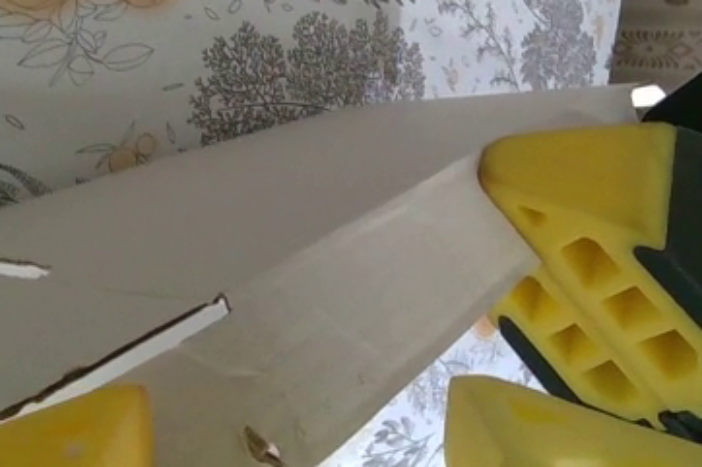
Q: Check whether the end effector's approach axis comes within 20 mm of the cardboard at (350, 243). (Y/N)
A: Y
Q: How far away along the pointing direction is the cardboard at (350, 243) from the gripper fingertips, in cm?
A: 4.0 cm
